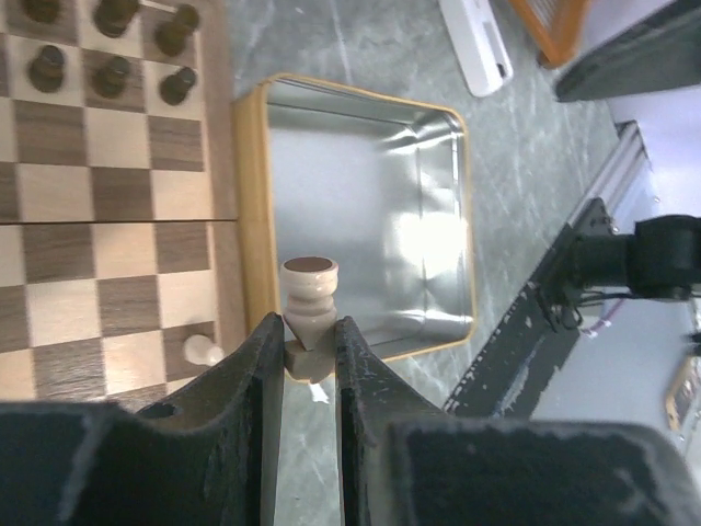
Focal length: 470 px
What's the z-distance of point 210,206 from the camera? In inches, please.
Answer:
Estimated at 10.7 in.
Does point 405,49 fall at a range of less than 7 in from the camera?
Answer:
No.
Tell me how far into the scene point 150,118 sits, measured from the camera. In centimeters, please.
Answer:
Depth: 25.1 cm.
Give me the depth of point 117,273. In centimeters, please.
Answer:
Approximately 23.9 cm.
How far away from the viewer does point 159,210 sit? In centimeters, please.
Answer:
The camera is 25.3 cm from point 159,210.
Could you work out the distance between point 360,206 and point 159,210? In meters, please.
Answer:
I'd say 0.164 m.
